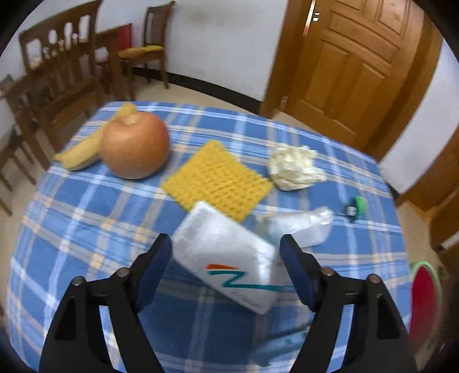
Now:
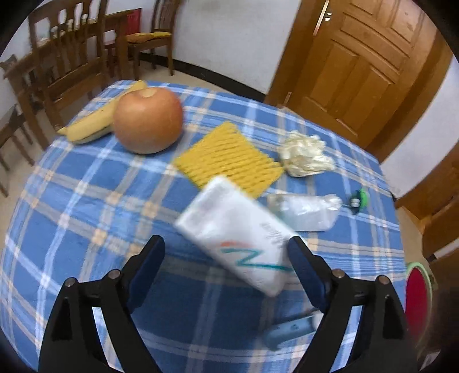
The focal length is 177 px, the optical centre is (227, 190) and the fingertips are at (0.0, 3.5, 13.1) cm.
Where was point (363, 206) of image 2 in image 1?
[361, 213]
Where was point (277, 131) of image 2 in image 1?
[267, 143]
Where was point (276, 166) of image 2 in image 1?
[265, 182]
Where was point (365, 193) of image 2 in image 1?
[362, 199]
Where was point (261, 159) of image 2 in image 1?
[249, 176]
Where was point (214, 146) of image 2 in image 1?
[200, 167]
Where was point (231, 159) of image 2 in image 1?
[218, 180]
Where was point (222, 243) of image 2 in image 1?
[208, 265]
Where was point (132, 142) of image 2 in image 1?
[119, 170]
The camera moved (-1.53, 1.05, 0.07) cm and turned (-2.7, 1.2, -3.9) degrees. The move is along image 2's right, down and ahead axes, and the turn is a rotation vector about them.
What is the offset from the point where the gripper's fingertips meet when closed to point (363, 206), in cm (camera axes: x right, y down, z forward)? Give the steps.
In image 1: (361, 213)
Lens distortion: too large to triangulate
Depth by eye ≈ 17.5 cm
Right of the camera ≈ 17.4 cm
Down from the camera ≈ 2.1 cm
Offset = (right, down, depth) − fingertips = (17.4, 2.1, 17.5) − (0.0, 3.5, 13.1) = (17.4, -1.4, 4.4) cm
Between the fingers? no
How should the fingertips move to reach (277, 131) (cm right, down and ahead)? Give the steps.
In image 1: (267, 143)
Lens distortion: too large to triangulate
Depth by eye ≈ 22.8 cm
Right of the camera ≈ 7.0 cm
Down from the camera ≈ -8.2 cm
Offset = (right, down, depth) − fingertips = (7.0, -8.2, 22.8) − (0.0, 3.5, 13.1) = (7.0, -11.7, 9.7) cm
Between the fingers? no
